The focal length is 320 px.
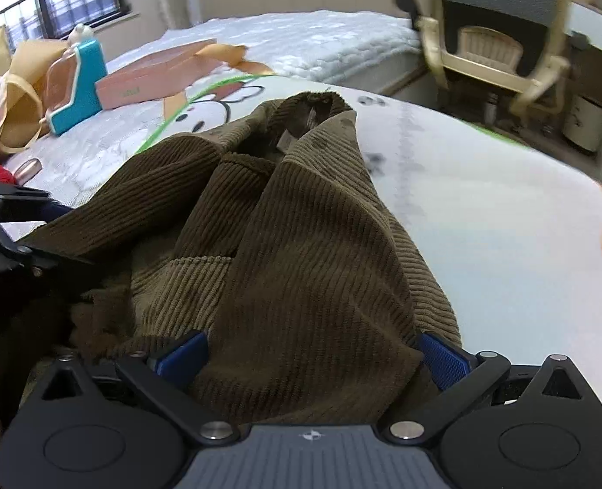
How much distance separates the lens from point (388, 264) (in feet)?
0.41

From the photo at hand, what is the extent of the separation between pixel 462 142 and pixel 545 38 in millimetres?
792

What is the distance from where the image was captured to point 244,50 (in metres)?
0.56

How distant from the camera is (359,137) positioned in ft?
0.94

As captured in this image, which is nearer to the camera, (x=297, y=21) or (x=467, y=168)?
(x=467, y=168)

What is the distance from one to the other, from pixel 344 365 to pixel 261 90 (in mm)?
368

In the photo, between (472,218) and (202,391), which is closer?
(202,391)

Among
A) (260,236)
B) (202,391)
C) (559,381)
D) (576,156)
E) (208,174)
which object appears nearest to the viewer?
(559,381)

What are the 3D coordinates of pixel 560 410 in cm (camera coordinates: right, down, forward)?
(5.7, 3.6, 4.6)

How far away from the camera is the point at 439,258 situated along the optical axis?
0.19 meters

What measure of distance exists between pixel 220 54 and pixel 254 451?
2.121 feet

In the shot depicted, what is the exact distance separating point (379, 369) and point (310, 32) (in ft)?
3.04

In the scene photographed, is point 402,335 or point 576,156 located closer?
point 402,335

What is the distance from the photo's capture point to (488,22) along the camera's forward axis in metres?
0.67

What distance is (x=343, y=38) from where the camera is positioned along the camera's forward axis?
2.204 ft

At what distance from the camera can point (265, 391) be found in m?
0.10

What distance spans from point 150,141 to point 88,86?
1.172ft

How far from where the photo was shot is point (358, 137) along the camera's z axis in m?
0.28

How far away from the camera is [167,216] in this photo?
183 millimetres

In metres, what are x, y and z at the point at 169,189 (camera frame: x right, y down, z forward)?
(-0.078, -0.033, 0.180)

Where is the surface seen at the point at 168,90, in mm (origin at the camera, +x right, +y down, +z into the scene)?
(-232, -270, 484)

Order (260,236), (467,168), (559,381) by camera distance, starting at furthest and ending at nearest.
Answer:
1. (467,168)
2. (260,236)
3. (559,381)

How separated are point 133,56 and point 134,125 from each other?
1020 millimetres
